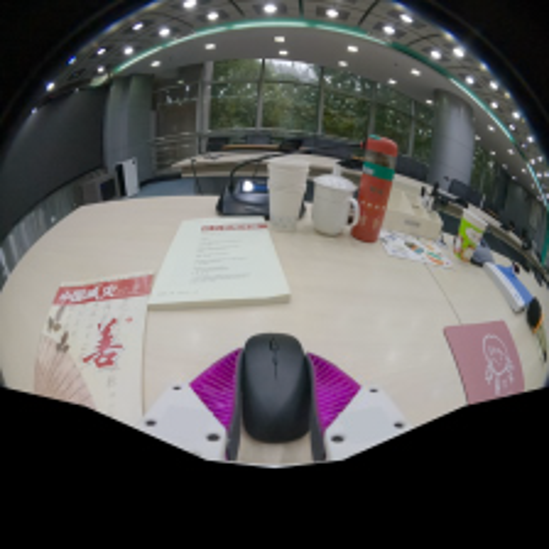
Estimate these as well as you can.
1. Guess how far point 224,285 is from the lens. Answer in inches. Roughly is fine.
I'd estimate 11 inches.
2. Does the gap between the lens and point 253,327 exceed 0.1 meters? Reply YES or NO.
YES
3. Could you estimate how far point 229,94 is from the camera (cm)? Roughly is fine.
348 centimeters, roughly.
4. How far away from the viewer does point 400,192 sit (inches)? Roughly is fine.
About 20 inches.
